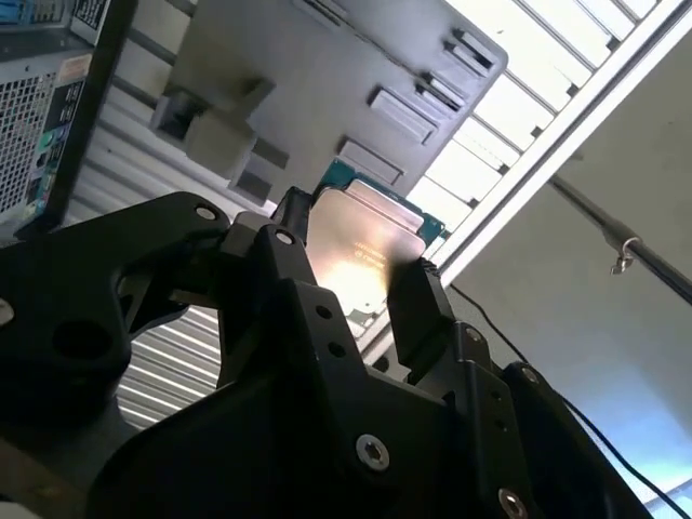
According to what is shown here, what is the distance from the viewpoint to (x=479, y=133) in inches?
14.35

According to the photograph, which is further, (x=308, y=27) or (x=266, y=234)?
(x=308, y=27)

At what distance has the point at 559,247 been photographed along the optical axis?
1.374 m

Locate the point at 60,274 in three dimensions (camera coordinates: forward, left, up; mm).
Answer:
(69, 47, -3)

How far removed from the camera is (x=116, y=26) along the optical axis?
0.999ft

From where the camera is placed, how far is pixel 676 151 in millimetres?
1226

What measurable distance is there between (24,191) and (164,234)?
0.314m

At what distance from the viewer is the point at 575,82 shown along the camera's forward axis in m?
0.344

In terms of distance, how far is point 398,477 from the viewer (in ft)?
0.200

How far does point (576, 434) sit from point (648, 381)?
2.039 metres

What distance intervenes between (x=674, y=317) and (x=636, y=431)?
673 millimetres

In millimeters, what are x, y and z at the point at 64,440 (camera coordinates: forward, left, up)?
(58, 39, -25)

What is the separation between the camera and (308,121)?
0.351 meters

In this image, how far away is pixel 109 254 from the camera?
0.078 m

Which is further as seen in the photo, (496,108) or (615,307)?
(615,307)

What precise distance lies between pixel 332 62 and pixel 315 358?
12.05 inches

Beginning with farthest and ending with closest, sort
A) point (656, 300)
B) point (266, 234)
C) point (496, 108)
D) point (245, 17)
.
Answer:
point (656, 300)
point (496, 108)
point (245, 17)
point (266, 234)

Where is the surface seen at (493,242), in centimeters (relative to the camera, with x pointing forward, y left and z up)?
(136.7, -47.5, 5.1)

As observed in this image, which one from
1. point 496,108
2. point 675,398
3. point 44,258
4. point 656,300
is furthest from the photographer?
point 675,398

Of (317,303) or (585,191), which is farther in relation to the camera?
(585,191)

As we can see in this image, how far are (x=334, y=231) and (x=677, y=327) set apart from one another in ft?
6.189

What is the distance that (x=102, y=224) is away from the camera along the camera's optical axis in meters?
0.084

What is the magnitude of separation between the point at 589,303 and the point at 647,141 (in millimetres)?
569
